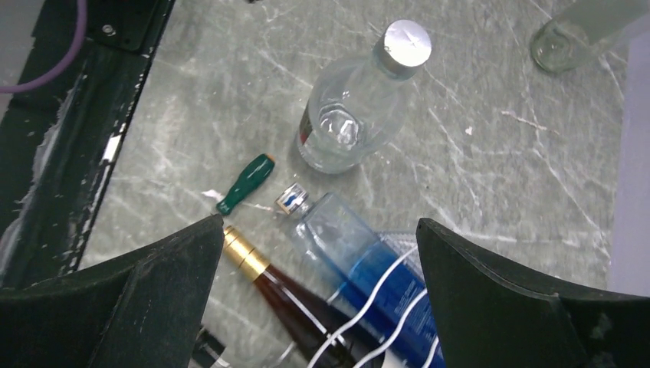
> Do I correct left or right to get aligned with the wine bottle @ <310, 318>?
The wine bottle @ <310, 318>? left.
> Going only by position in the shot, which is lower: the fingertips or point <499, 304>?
Point <499, 304> is lower in the shot.
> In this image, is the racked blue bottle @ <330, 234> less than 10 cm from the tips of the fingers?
No
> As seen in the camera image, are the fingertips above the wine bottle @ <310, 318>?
Yes.
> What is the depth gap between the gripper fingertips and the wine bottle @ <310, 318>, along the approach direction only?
Roughly 3.6 cm.
